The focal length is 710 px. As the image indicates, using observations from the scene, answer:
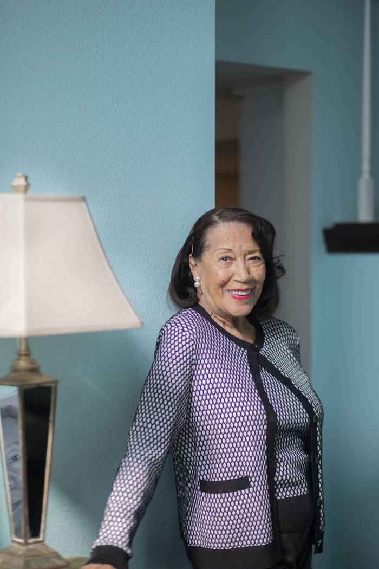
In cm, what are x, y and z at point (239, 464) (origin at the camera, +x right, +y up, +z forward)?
(10, -38, 150)

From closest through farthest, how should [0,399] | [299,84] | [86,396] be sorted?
[0,399] < [86,396] < [299,84]

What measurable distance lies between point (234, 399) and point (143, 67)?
77cm

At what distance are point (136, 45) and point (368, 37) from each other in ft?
6.18

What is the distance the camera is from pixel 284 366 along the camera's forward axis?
5.62 ft

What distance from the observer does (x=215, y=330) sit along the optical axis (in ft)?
5.26

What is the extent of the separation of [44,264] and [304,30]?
7.65 feet

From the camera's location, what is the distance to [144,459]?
1.44 m

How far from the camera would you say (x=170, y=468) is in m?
1.75

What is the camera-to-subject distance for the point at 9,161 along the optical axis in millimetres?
1422

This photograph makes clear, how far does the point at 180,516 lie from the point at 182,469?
0.13m

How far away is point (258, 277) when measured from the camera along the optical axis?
5.29ft

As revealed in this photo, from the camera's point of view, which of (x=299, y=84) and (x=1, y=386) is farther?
(x=299, y=84)

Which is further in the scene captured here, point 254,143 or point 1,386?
point 254,143

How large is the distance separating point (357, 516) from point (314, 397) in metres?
1.60

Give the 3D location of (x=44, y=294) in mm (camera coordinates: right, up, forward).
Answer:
(-224, -15, 1098)

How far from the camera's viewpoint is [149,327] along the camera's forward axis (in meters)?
1.67

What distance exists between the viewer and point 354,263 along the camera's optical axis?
10.1 feet

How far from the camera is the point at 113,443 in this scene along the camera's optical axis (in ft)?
5.32

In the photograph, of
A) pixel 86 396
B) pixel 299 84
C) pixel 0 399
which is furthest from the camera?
pixel 299 84

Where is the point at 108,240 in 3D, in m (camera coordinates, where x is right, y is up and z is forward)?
(-0.18, 0.10, 1.58)

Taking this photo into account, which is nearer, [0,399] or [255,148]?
[0,399]

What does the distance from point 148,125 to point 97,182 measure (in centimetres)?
20
